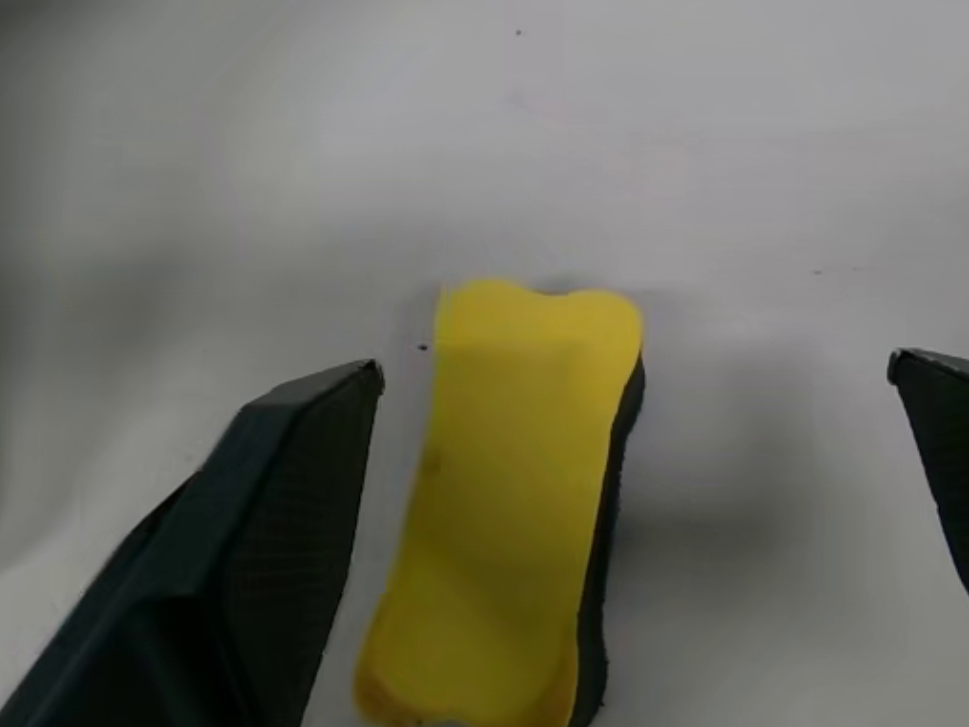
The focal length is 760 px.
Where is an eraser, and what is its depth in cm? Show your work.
Location: (508, 508)
Opposite edges: (464, 725), (521, 286)
Apparent size = √((521 - 464)² + (725 - 286)²) = 443 px
True size ≈ 6.3 cm
Depth = focal length × true size / apparent size = 760 × 6.3 / 443 = 10.8 cm
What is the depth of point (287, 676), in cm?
7.1
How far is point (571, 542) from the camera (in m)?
0.103
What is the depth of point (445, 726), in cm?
11.2
